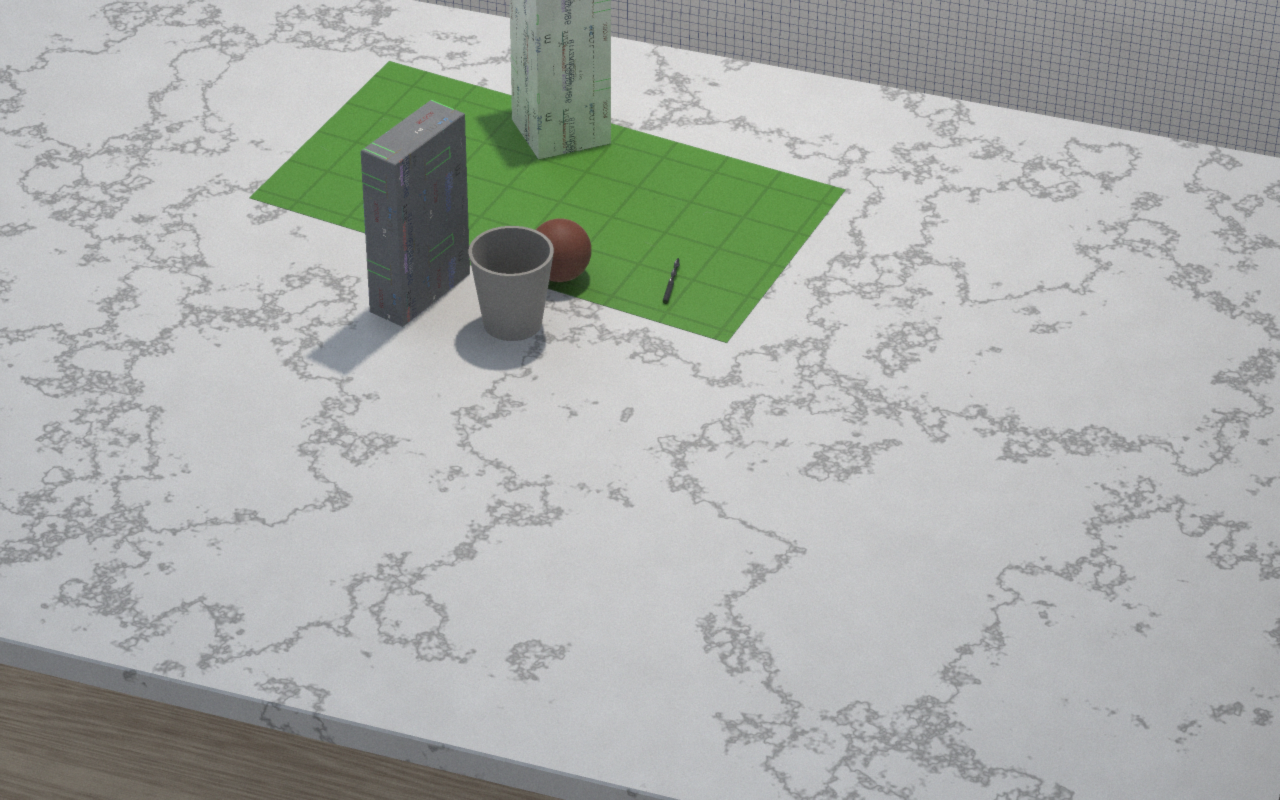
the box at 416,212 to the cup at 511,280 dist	0.10 meters
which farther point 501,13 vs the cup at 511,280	point 501,13
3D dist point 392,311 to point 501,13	0.72 meters
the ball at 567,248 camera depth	2.89 meters
